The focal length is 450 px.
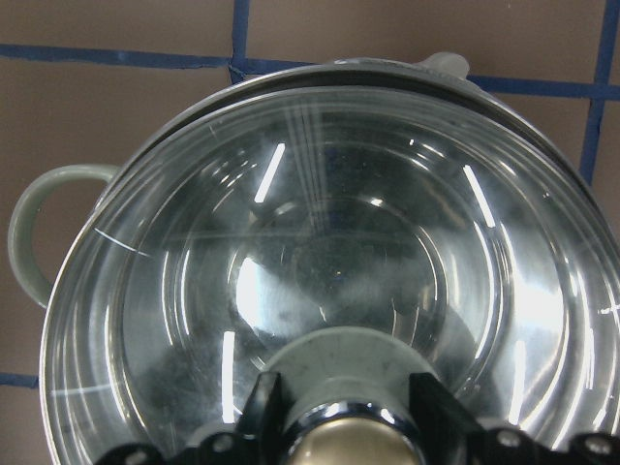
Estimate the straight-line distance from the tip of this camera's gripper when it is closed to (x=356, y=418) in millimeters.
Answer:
36

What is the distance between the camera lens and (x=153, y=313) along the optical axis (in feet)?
0.740

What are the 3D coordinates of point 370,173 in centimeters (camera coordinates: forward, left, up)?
(23.6, -3.1, 3.1)

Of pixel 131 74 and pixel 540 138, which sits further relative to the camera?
pixel 131 74

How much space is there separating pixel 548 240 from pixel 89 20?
1.010 ft

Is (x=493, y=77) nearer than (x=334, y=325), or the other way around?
(x=334, y=325)

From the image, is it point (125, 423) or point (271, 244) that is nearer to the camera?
point (125, 423)

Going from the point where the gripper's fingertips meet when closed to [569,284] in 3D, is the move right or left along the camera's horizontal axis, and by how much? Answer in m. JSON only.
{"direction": "right", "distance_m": 0.103}

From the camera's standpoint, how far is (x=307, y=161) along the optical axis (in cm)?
22.7

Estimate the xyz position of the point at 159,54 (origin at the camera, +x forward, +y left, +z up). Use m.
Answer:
(0.301, 0.102, 0.119)

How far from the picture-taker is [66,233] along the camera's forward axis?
32.0cm

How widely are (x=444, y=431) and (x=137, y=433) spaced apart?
151mm

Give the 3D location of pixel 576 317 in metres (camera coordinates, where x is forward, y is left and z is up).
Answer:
(0.202, -0.119, -0.038)

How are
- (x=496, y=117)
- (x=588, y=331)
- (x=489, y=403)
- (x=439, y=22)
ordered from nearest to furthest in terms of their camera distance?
(x=496, y=117), (x=588, y=331), (x=489, y=403), (x=439, y=22)

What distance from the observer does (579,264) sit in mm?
194

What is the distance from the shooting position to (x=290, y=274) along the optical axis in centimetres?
27.3

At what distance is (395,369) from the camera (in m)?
0.147

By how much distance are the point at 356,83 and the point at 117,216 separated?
4.32 inches

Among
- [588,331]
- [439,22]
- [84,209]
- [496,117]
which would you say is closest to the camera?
[496,117]

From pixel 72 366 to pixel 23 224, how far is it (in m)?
0.064

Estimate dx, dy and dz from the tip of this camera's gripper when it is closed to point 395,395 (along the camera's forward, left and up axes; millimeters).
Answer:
(-19, -15, 6)

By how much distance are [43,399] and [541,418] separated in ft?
0.725

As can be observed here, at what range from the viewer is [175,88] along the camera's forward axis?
30.4 cm

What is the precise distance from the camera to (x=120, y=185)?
0.579ft

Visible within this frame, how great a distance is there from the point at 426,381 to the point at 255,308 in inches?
5.83

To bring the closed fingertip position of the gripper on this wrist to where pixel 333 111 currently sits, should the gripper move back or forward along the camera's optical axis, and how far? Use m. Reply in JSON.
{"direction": "forward", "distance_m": 0.027}

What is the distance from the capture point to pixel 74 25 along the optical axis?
29.9 centimetres
